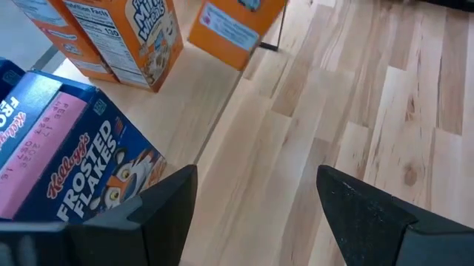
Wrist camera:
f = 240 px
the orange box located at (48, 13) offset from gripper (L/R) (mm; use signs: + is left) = +153
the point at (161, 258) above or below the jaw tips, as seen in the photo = below
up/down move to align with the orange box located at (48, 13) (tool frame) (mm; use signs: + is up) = +80
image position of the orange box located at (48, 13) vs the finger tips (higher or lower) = higher
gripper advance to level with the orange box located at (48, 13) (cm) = 10
